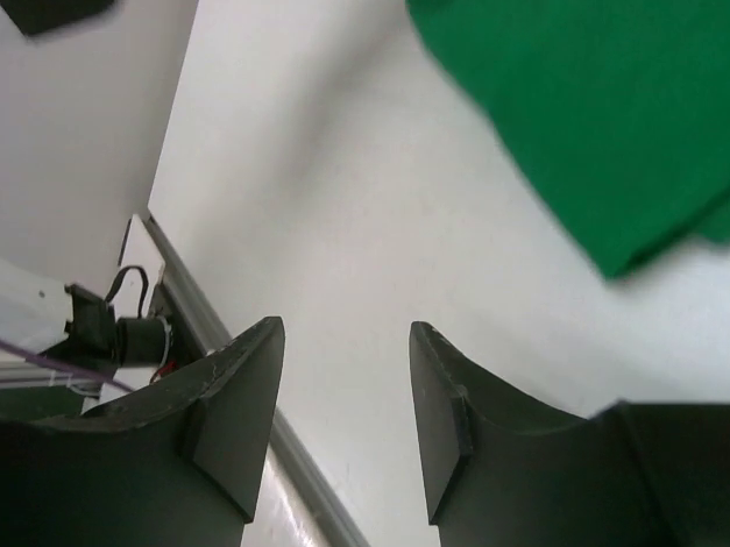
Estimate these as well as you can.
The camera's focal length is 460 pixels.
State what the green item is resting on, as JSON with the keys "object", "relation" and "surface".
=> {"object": "green cloth", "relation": "on", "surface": "white table"}
Which sits further from the lens, the spot at [289, 101] or the green cloth at [596, 100]?
=> The spot at [289, 101]
Could you tell me how far apart the green cloth at [596, 100] and the spot at [289, 101] really are? Round it.
=> 30 centimetres
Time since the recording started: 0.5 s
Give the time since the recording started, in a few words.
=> 0.5 s
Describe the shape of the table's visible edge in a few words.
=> Long and straight
What's the camera depth reading for the spot at [165, 343]? Round it.
=> 55 centimetres
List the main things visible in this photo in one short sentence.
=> A green cloth, a white table, two dark gripper fingers and part of some black and white equipment with cables are visible.
